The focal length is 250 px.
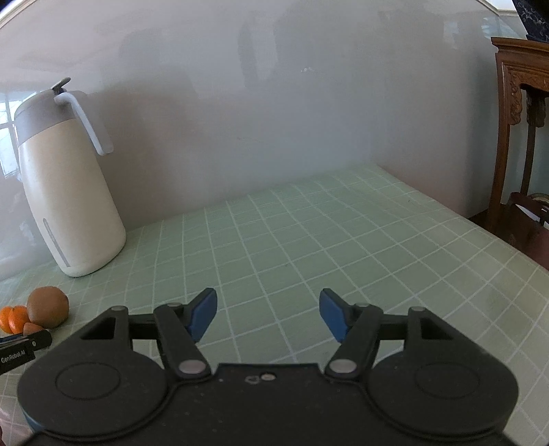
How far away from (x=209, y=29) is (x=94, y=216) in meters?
0.334

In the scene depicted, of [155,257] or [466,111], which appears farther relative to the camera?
[466,111]

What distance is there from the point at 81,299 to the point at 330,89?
0.512 metres

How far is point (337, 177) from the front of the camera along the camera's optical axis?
0.437m

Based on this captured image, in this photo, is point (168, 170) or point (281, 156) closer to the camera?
point (168, 170)

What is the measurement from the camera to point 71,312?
23.4cm

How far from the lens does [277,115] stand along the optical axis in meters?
0.402

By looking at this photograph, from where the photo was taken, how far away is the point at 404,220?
286 mm

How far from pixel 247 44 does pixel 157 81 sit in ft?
0.515

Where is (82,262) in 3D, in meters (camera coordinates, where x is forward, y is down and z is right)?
(0.286, 0.040, -0.257)

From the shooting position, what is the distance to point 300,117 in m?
0.413

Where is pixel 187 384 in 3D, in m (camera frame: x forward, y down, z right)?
(0.050, 0.035, -0.019)

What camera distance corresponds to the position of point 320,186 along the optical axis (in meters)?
0.411

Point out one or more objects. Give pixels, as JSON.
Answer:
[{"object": "carved wooden chair", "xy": [518, 113]}]

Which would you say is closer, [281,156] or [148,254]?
[148,254]

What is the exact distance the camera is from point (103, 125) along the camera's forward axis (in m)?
0.256

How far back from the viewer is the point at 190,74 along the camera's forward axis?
33.5cm

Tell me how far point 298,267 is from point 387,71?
0.449m
